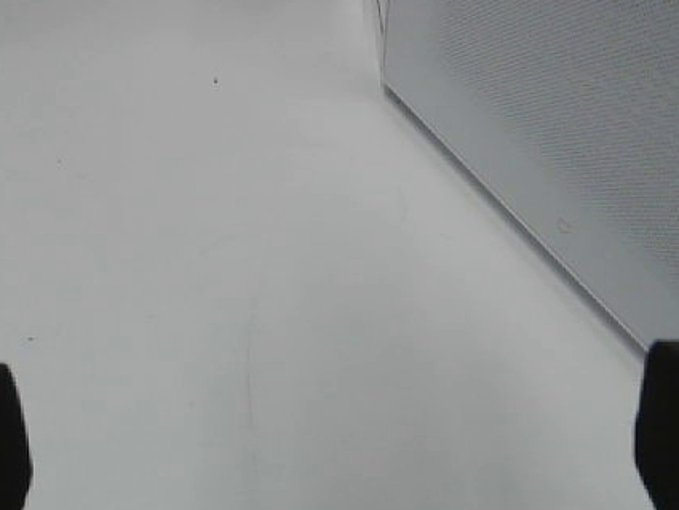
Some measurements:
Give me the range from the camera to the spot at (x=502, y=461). 38.5 centimetres.
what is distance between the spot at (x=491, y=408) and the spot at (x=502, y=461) 2.9 centimetres.
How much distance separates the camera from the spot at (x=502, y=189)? 47.2 centimetres.
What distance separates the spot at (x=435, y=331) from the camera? 43.3 centimetres.
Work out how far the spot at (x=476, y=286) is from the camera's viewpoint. 45.3 centimetres.
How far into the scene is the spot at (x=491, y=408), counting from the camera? 40.4 centimetres.
